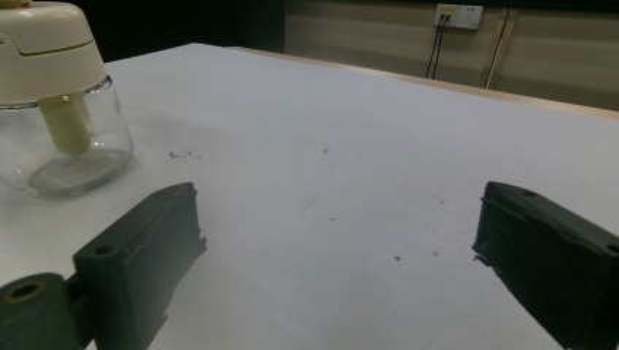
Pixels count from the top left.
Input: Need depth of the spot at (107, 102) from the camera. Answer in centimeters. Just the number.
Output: 22.5
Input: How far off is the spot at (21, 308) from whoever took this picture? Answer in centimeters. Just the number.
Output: 4.9
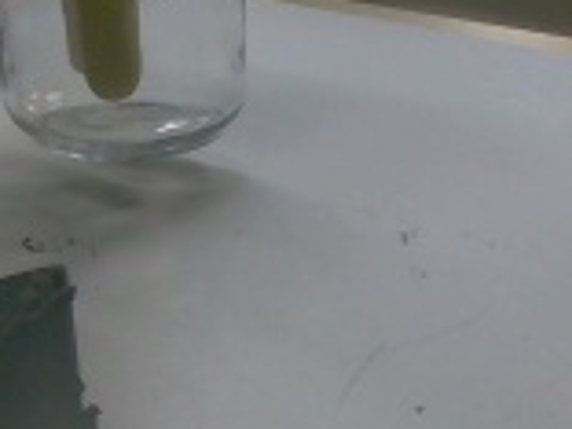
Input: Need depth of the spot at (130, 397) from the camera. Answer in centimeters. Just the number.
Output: 21.3
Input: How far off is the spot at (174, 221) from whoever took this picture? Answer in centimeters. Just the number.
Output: 29.6
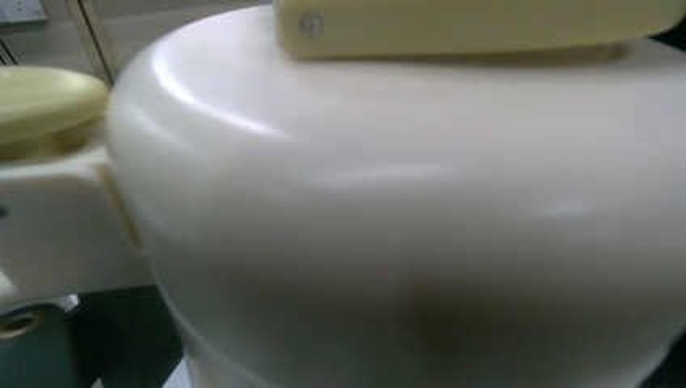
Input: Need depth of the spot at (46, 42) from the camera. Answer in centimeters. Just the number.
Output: 98.7
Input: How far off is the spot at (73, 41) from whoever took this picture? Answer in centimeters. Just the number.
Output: 102.9
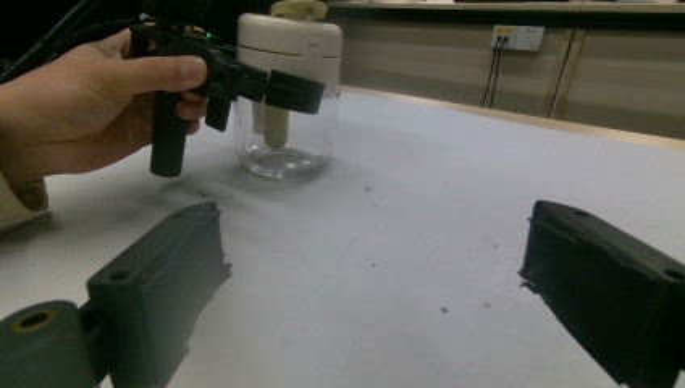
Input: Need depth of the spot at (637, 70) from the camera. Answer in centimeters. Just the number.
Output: 114.7
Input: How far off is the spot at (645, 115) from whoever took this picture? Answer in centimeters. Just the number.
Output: 118.5
